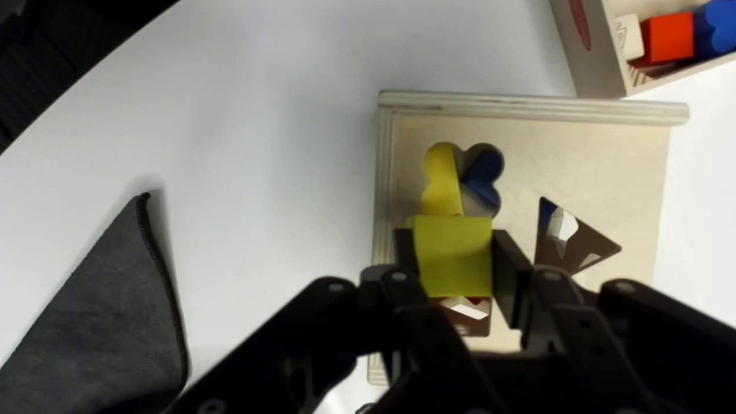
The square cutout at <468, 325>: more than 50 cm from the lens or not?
No
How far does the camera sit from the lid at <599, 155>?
Approximately 19.8 cm
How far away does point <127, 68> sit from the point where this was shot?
Approximately 32.5 cm
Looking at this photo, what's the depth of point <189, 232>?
Approximately 34.0 cm
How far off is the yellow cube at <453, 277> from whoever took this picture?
Approximately 16.0 cm
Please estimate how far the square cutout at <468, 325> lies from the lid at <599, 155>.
Approximately 10.4 cm
